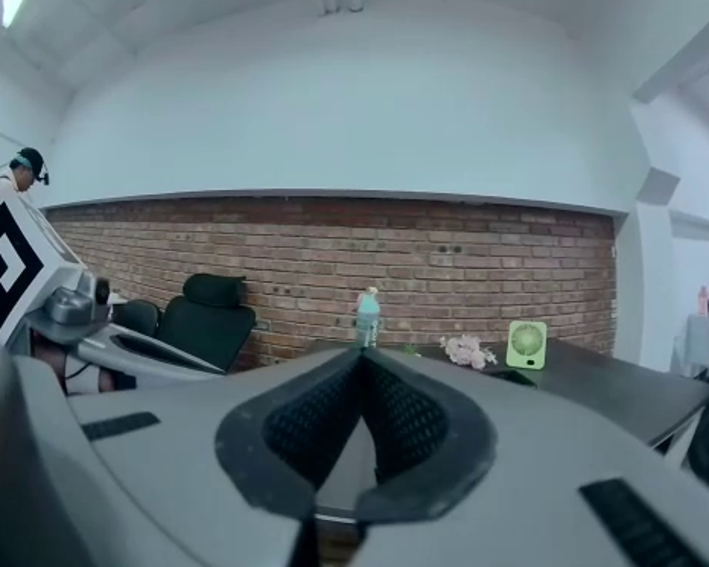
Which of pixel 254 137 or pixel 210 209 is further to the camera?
pixel 210 209

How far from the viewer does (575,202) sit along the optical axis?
794 mm

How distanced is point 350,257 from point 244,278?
0.526 meters

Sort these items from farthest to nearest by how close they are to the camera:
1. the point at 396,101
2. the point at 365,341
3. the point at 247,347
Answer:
the point at 247,347 > the point at 396,101 > the point at 365,341

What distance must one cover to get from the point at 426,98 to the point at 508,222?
2.459 ft

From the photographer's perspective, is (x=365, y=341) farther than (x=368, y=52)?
No

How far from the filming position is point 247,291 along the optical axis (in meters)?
1.137

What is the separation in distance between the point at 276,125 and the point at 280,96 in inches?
7.81

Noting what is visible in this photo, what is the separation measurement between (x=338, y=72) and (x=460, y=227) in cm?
105.0

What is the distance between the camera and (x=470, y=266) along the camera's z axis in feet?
3.289

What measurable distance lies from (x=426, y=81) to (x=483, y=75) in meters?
0.343

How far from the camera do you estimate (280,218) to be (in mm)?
1104

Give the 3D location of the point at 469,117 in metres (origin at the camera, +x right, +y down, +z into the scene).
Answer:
(0.554, -0.776, 0.841)

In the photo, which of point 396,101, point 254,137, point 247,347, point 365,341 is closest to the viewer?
point 365,341

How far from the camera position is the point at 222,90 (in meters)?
0.992

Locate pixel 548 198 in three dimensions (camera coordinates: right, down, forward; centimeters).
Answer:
(90.4, -35.9, 81.4)

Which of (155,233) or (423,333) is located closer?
(423,333)

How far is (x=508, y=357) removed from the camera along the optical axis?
0.732m

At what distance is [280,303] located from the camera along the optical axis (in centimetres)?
111.8

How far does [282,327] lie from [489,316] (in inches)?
38.92

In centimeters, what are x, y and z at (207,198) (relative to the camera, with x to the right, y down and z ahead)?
(-86.3, -46.2, 115.6)

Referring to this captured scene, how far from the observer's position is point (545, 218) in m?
0.940

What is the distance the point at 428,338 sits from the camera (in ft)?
3.408
